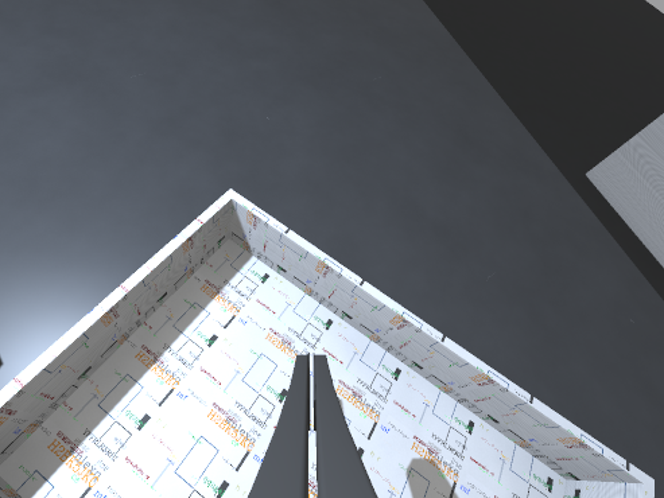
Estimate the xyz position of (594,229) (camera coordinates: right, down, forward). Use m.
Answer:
(0.269, -0.022, 0.394)

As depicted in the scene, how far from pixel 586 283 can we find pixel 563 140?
1.951 metres

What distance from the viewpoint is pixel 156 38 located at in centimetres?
36.4

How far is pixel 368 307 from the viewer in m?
0.231

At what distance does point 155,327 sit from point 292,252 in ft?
0.326

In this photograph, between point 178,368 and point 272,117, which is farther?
point 272,117

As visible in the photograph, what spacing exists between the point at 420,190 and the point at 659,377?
242 millimetres

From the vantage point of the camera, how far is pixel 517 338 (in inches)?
11.79

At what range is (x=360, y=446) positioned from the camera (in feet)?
0.738

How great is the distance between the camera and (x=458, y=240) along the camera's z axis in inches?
13.18

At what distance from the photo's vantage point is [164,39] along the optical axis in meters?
0.367

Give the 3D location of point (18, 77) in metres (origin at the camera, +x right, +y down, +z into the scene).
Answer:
(-0.280, -0.153, 0.290)

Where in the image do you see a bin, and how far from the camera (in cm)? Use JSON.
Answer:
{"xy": [208, 399], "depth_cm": 21.3}

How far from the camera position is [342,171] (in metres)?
0.339

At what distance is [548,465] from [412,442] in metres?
0.091

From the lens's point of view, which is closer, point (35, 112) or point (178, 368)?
point (178, 368)

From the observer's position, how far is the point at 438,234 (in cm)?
33.1
